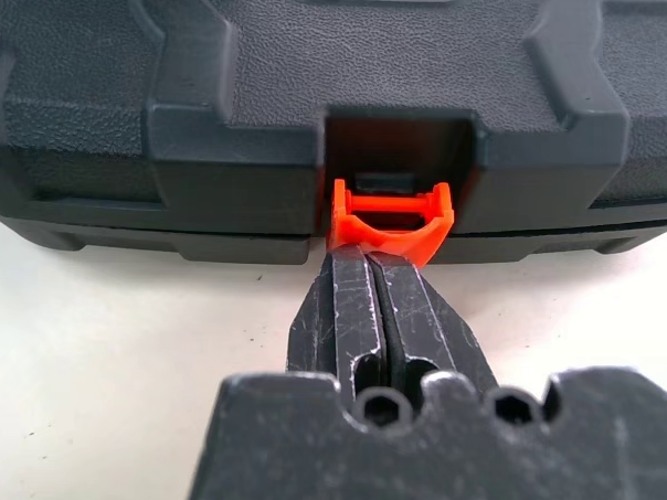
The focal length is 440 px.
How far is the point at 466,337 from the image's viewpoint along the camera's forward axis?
0.221ft

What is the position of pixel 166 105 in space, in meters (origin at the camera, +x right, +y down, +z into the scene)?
(-0.034, -0.030, 0.090)

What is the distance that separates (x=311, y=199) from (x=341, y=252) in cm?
1.8

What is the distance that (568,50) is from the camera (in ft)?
0.33

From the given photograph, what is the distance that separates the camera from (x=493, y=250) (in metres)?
0.14

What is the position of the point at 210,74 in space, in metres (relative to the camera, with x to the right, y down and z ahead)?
(-0.026, -0.037, 0.093)

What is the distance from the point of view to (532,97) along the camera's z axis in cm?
9.6

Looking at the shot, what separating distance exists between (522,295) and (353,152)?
0.09 metres

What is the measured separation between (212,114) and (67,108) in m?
0.03

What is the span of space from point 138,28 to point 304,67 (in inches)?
1.53

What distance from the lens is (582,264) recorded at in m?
0.16

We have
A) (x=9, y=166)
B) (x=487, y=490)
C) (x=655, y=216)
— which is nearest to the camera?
(x=487, y=490)

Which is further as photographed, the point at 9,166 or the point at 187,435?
the point at 187,435

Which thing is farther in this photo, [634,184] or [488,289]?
[488,289]

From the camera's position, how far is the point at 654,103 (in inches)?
3.87

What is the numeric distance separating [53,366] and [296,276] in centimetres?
7.6

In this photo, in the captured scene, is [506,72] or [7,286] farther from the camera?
[7,286]

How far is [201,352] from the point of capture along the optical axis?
132 mm

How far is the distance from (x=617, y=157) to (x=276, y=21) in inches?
3.20

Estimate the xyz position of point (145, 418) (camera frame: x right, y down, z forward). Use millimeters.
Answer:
(-53, 47, 122)

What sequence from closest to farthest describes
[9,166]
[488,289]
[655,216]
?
[9,166]
[655,216]
[488,289]

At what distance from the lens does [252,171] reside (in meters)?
0.09

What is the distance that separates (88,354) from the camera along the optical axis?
0.422 ft
